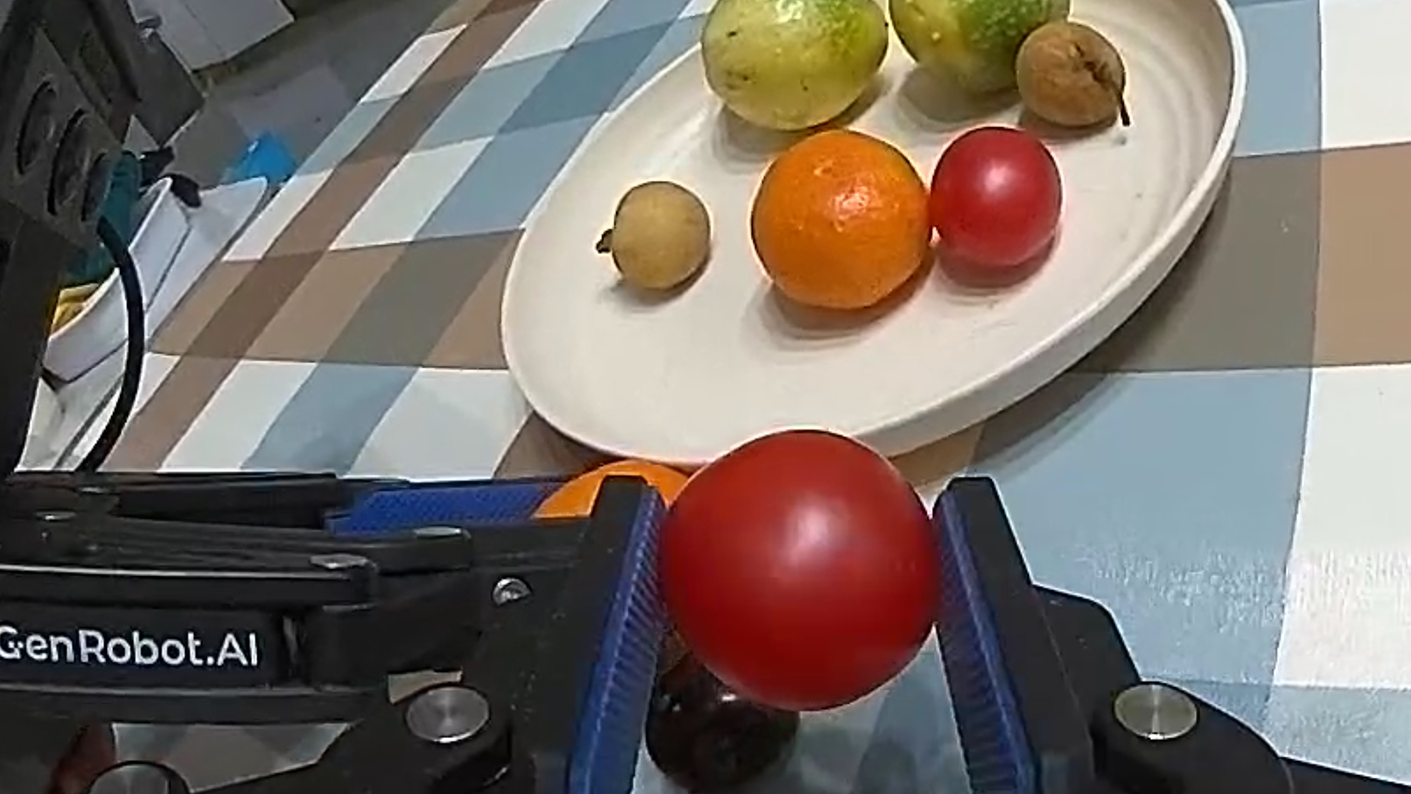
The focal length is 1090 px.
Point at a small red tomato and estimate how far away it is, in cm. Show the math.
Pixel: (993, 192)
Opposite edges: (995, 127), (995, 270)
Apparent size = 270 - 127 = 143 px
True size ≈ 3.1 cm
Depth = focal length * true size / apparent size = 1090 * 3.1 / 143 = 23.6 cm
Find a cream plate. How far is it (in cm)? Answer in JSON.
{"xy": [709, 367], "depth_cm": 26.2}
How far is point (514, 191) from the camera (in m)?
0.40
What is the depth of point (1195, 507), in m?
0.18
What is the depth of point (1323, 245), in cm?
20.6
